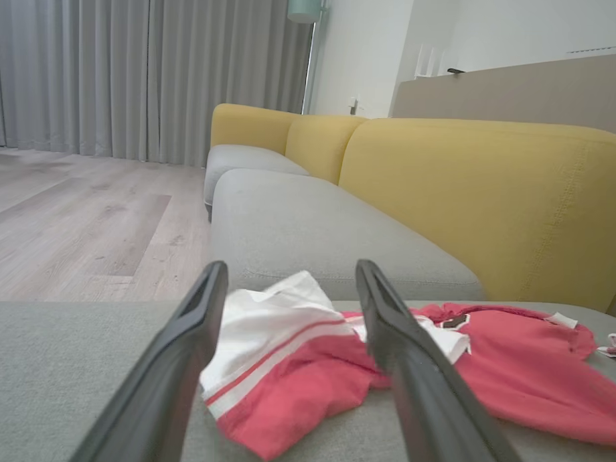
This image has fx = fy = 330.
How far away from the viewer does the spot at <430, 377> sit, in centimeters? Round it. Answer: 7 cm
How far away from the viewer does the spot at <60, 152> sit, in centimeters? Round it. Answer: 293 cm
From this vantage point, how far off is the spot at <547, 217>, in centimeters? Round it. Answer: 67 cm
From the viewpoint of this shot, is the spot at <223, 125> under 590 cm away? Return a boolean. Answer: true
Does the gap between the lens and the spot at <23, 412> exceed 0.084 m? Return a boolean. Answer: true
